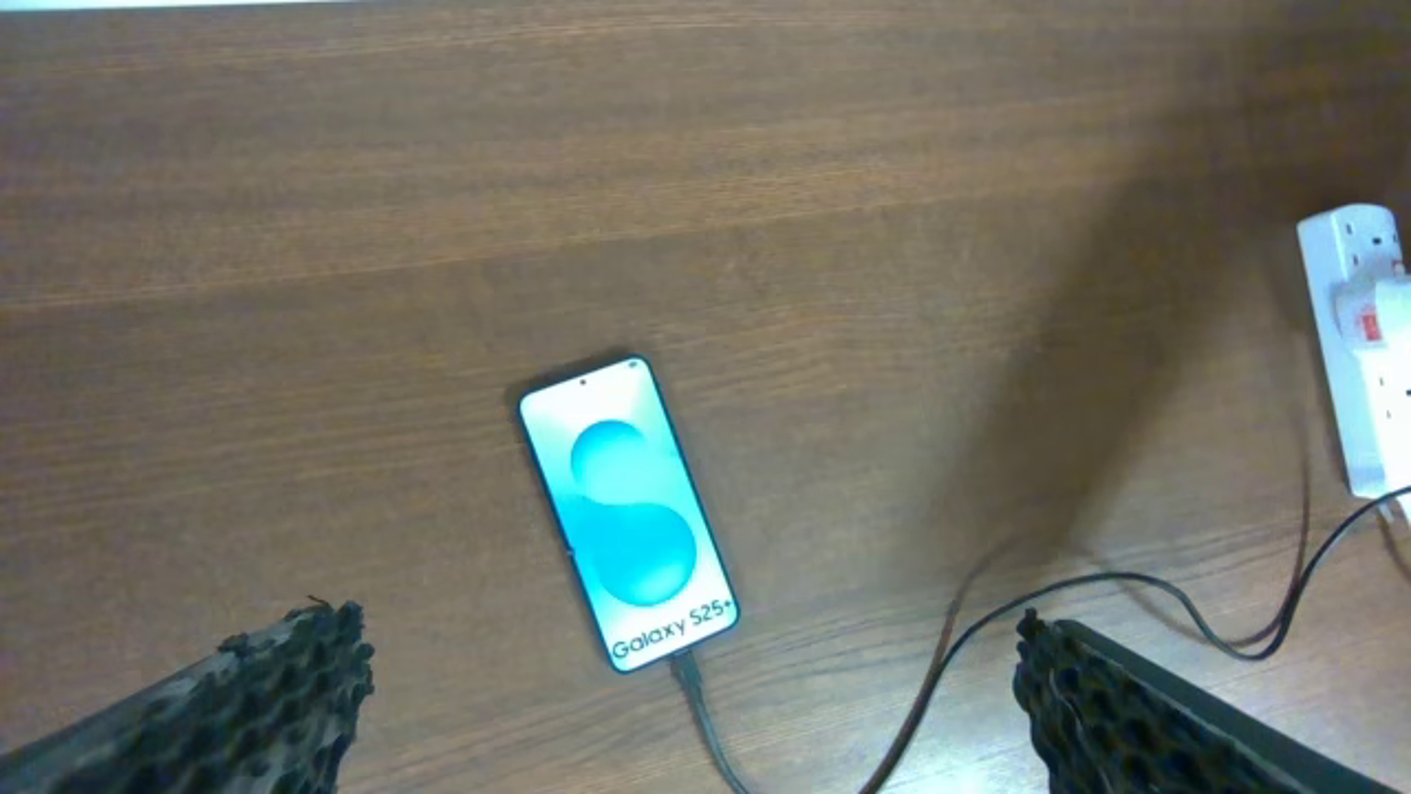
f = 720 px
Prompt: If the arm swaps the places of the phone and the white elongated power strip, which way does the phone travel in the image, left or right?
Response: right

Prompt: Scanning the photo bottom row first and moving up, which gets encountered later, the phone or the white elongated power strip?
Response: the white elongated power strip

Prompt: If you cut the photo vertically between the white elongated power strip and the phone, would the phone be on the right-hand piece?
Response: no

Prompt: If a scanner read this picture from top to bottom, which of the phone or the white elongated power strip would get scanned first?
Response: the white elongated power strip

